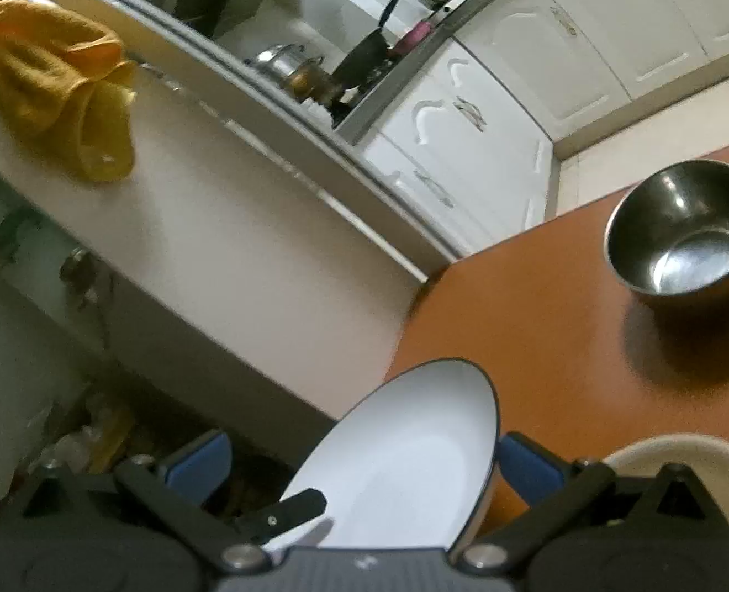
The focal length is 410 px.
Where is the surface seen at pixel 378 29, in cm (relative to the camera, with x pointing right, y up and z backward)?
(4.4, 87.5, -115.2)

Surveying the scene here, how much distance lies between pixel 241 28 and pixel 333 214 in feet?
4.680

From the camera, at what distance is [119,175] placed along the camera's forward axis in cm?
29.5

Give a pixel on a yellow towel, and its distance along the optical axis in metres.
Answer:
[58, 83], 0.233 metres

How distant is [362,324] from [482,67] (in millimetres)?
1263

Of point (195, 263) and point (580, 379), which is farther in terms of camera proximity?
point (195, 263)

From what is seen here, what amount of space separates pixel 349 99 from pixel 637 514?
1299mm

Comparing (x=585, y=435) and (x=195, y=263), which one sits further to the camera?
(x=195, y=263)

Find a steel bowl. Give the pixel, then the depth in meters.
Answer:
(686,233), 0.185 meters

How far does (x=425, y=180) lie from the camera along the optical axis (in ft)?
2.874

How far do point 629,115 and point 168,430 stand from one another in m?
1.640

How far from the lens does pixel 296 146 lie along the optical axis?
1.239 feet

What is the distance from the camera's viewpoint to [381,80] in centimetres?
95.5

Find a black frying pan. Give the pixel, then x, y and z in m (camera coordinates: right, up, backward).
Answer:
[368, 51], at (0.012, 0.786, -1.160)

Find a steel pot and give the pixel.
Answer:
(280, 59)

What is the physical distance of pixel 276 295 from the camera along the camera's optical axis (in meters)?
0.358

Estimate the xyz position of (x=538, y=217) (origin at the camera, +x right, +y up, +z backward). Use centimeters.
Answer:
(50.9, 24.2, -113.6)

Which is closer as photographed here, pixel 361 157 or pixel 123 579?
pixel 123 579

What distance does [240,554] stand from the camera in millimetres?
57

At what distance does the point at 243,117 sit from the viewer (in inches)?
14.42

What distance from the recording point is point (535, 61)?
1160 mm
